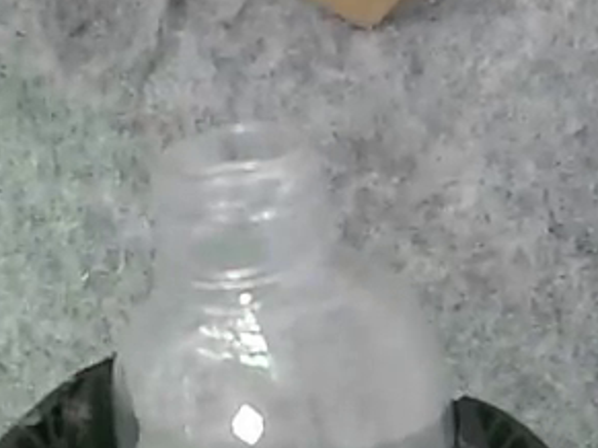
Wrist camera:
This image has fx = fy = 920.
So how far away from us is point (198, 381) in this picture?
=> Approximately 12.6 centimetres.
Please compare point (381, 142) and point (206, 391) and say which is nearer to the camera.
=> Point (206, 391).
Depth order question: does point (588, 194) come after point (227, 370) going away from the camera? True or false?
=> true
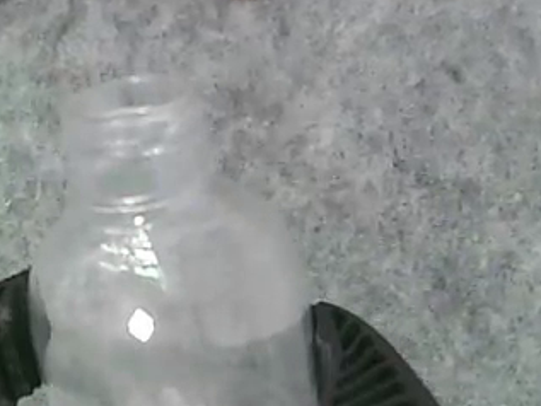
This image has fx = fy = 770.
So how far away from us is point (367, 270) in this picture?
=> Approximately 18.6 centimetres.
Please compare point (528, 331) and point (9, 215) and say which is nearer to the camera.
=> Point (9, 215).
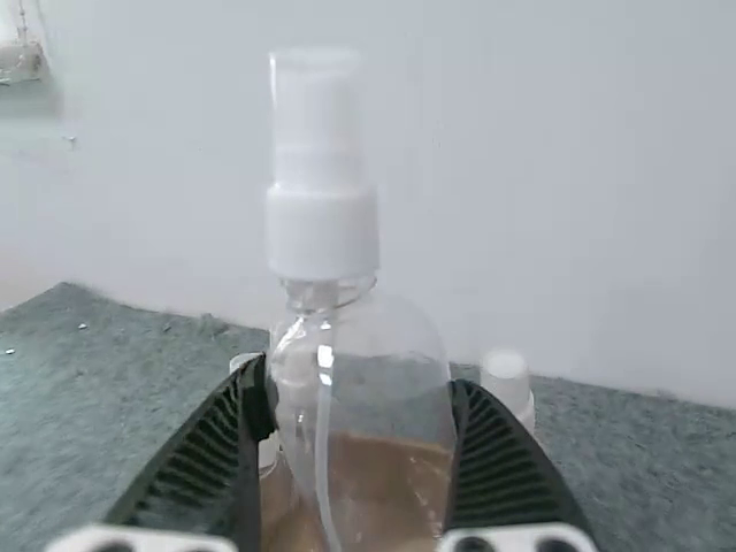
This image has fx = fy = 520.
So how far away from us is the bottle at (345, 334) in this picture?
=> Approximately 11.2 centimetres.
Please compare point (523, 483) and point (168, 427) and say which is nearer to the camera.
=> Point (523, 483).
